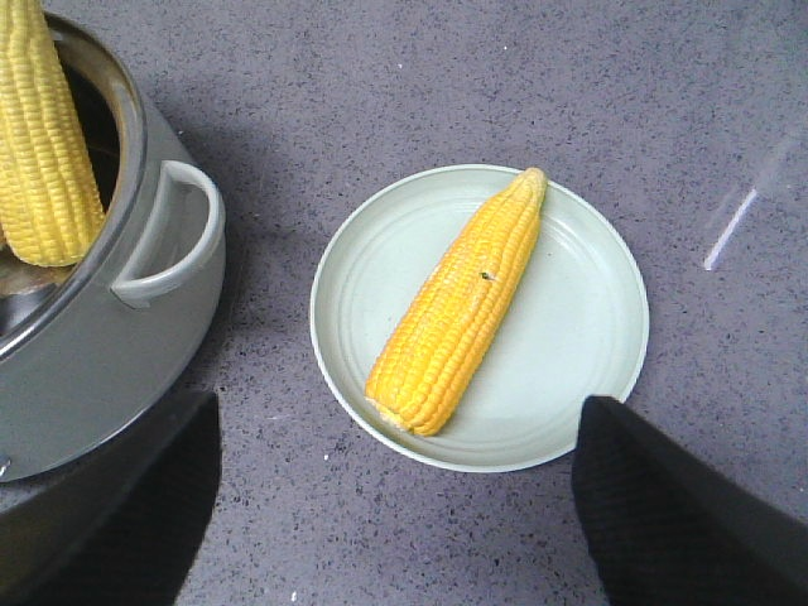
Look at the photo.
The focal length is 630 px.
Prompt: Teleop here, how wide is the corn at pixel 427,362 so I can set the jaws? I need it in centimeters. Leave out the unit.
Response: 4.6

Prompt: Distance between the plate at pixel 571,340 and the corn at pixel 427,362 please
I need it in centimeters. Leave out the unit.
Response: 9.7

Prompt: Work out how far the plate at pixel 571,340 is from the camera's viewpoint. I need it in centimeters. Leave out the unit.
Response: 37.0

Prompt: What's the z-distance of the corn at pixel 427,362 from the camera? I need it in centimeters. Leave out the unit.
Response: 32.7

